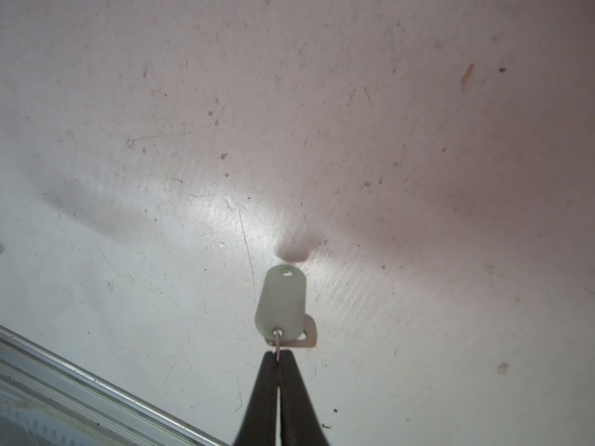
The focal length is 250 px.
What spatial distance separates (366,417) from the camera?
18.4 centimetres

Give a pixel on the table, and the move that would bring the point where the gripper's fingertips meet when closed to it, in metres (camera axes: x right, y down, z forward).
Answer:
[434,155], offset (0.072, -0.080, 0.028)

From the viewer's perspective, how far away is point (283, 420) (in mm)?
63

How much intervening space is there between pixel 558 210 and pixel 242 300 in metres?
0.167

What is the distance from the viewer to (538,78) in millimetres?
109

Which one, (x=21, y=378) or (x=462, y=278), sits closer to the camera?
(x=462, y=278)

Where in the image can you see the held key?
[281,304]

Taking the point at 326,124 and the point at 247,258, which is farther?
the point at 247,258

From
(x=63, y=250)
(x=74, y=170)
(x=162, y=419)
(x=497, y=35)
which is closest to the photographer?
(x=497, y=35)

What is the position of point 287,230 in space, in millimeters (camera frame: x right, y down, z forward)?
(-6, 4, 141)

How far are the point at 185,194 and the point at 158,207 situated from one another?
2.0cm

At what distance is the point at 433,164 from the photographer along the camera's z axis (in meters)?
0.123

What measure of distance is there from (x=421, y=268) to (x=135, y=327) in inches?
7.90

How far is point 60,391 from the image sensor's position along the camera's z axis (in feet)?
0.720

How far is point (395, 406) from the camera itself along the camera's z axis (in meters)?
0.177

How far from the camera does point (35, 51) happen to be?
0.394ft

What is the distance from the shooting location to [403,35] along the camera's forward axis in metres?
0.107

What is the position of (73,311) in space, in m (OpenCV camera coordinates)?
(-0.178, 0.066, 0.182)

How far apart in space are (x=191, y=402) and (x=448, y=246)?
220 millimetres
